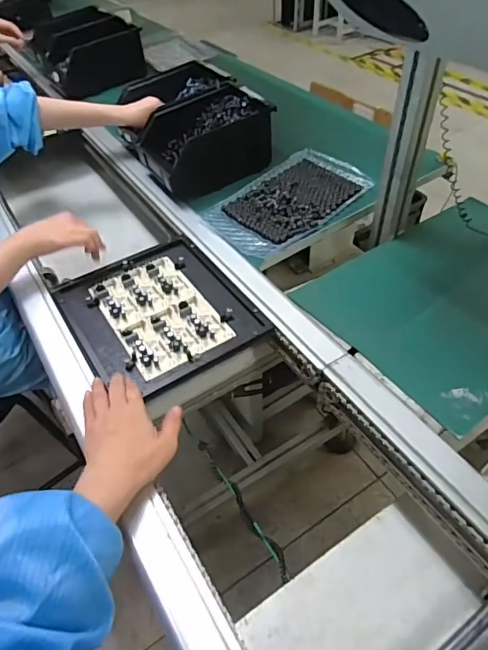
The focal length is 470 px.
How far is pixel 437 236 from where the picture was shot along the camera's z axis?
765 millimetres

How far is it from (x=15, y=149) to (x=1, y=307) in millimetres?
296

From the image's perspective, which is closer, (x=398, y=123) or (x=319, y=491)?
(x=398, y=123)

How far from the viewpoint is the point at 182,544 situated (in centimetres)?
46.0

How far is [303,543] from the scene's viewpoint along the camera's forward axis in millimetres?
1122

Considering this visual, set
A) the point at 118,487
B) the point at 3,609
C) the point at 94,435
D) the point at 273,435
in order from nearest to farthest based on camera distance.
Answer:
1. the point at 3,609
2. the point at 118,487
3. the point at 94,435
4. the point at 273,435

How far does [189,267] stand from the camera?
725 millimetres

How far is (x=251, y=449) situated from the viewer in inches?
45.75

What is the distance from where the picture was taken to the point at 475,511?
470 millimetres

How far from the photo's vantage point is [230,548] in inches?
43.42

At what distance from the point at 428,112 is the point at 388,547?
55.5cm

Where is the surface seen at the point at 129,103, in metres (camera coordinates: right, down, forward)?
(-0.225, -0.435, 0.900)

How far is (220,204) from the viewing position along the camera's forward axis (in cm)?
81.0

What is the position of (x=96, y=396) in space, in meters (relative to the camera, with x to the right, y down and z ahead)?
(-0.172, 0.082, 0.548)

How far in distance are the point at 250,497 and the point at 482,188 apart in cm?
216.6

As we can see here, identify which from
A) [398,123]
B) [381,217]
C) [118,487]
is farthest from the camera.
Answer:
[381,217]

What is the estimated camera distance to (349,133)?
1061 mm

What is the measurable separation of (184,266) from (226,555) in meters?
0.722

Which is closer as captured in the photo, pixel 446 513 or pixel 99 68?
pixel 446 513

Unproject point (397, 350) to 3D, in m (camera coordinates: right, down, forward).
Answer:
(0.206, 0.034, 0.638)

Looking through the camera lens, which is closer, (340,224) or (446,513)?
(446,513)

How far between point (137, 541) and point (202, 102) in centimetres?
74.6

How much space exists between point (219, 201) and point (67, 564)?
1.996 ft
